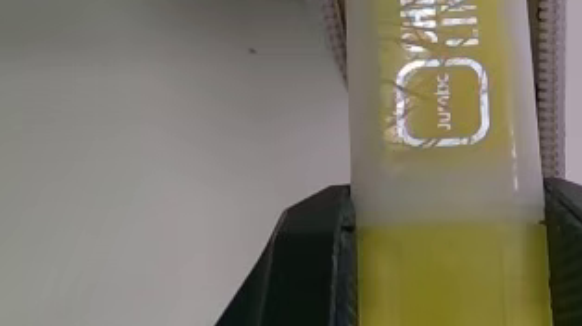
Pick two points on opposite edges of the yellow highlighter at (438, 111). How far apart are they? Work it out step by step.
Real size ~ 2.3 cm
Edge pixels: (351, 114), (527, 108)
Size in the image = sqrt((527 - 351)**2 + (114 - 108)**2) = 176 px
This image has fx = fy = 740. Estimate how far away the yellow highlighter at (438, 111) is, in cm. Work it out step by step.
Distance from the camera = focal length * real size / size in the image = 740 * 2.3 / 176 = 9.7 cm
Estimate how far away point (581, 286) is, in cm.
7.8
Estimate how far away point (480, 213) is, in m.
0.09
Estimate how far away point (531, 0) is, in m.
0.10
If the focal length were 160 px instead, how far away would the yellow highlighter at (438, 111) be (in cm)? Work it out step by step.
Distance from the camera = focal length * real size / size in the image = 160 * 2.3 / 176 = 2.1 cm
